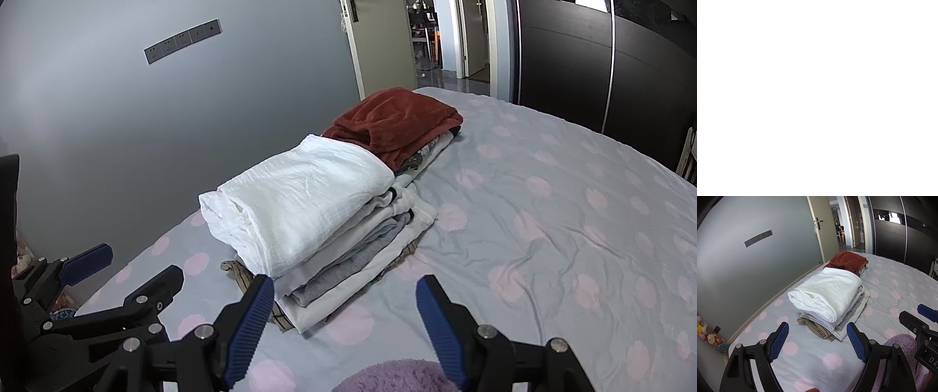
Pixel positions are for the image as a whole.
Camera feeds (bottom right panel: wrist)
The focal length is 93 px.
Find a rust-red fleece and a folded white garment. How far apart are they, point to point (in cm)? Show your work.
Rust-red fleece: pixel (847, 260), depth: about 57.4 cm
Folded white garment: pixel (826, 292), depth: about 34.0 cm
Offset in the image plane: about 29.4 cm
Depth offset = 57.4 - 34.0 = 23.4 cm
Distance = sqrt(offset in the image plane^2 + depth offset^2) = sqrt(29.4^2 + 23.4^2) = 37.6 cm
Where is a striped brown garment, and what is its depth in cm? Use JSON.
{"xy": [817, 328], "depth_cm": 37.0}
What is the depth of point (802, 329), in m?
0.416
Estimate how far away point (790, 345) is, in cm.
36.6
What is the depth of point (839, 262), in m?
0.580
